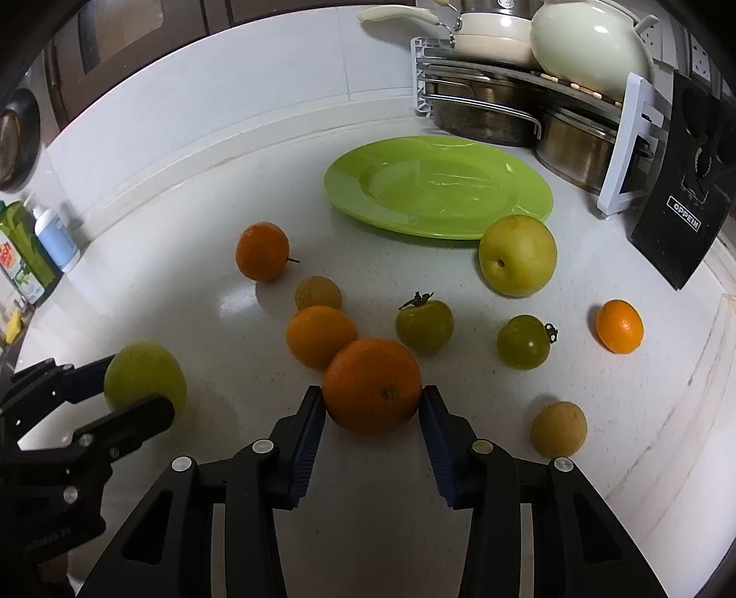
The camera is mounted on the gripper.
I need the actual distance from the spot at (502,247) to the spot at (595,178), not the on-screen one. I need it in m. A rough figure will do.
roughly 0.26 m

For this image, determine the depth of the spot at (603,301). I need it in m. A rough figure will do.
roughly 0.16 m

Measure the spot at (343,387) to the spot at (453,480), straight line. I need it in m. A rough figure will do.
roughly 0.05 m

